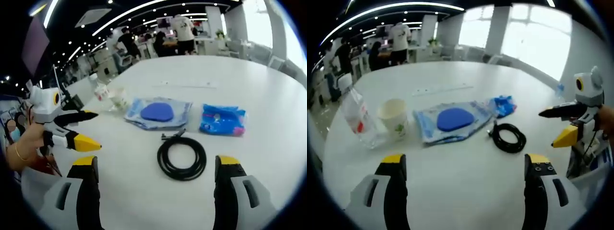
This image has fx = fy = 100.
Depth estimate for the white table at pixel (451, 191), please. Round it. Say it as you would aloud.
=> Six inches.
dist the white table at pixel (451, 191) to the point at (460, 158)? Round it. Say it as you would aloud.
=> Three inches.
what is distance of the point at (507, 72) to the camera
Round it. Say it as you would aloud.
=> Forty inches.
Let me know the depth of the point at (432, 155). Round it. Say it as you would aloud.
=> Eight inches.
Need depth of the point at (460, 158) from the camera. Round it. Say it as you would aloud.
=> Eight inches.
